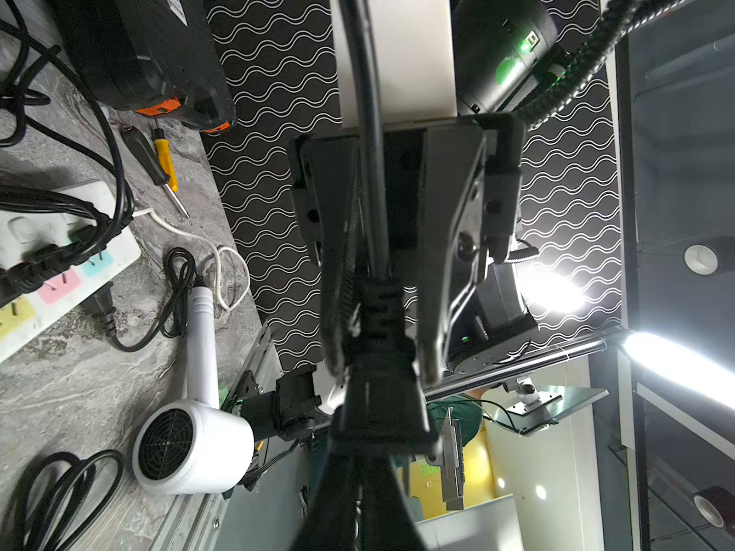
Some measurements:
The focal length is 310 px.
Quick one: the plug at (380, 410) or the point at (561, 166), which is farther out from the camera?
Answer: the point at (561, 166)
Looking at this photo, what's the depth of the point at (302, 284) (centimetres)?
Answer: about 77.0 cm
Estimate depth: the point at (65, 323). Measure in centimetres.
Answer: about 24.8 cm
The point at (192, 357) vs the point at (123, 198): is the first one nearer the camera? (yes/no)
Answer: no
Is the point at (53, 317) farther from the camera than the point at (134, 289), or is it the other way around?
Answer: the point at (134, 289)
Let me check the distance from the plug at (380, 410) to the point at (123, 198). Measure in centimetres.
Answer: about 23.6 cm
